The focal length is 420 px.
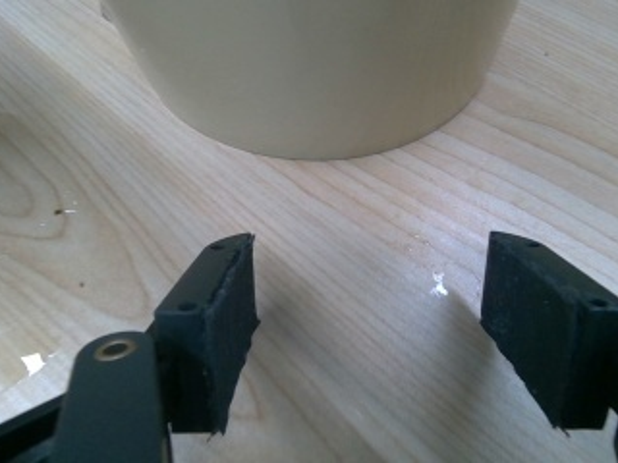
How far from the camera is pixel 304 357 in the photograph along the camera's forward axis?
10.5 cm

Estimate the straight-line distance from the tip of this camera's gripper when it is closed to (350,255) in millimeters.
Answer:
7

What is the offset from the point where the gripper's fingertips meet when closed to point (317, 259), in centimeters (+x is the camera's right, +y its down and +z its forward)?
(-1.3, 0.1, 0.6)

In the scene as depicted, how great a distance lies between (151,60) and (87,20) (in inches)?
2.77

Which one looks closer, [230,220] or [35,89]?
[230,220]

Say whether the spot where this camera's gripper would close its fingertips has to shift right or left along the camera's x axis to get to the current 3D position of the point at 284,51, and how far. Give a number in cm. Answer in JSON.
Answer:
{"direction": "left", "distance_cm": 2.1}

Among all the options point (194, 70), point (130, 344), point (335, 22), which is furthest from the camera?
point (194, 70)

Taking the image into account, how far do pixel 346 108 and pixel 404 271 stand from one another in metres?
0.047

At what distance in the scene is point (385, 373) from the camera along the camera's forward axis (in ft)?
0.336

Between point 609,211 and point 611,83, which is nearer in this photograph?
point 609,211

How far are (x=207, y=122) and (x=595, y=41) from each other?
15.1cm

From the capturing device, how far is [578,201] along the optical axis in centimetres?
12.3

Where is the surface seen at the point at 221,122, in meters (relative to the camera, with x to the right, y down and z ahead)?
(-0.026, -0.033, 0.127)

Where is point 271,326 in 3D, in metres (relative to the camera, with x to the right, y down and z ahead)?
(-0.009, 0.025, 0.109)

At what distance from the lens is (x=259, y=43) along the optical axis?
9.6cm

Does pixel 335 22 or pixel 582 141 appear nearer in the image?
pixel 335 22

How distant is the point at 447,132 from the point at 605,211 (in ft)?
0.176

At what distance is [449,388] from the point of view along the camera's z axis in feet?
0.328

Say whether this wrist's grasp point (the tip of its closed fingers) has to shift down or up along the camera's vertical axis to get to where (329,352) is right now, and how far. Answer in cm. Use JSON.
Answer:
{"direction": "down", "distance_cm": 2.4}

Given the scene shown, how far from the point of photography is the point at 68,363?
0.106 metres

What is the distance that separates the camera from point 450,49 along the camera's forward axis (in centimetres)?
10.6

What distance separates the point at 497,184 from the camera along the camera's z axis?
12.7 centimetres

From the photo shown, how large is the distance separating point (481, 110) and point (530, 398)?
0.305 ft

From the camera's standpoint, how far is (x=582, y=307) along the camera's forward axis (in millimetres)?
60

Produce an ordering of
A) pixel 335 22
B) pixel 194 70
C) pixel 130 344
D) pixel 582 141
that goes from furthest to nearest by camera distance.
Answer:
pixel 582 141, pixel 194 70, pixel 335 22, pixel 130 344

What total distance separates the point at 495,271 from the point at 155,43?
0.328 feet

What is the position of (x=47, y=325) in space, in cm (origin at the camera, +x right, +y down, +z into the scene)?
(-6.7, 2.4, 11.1)
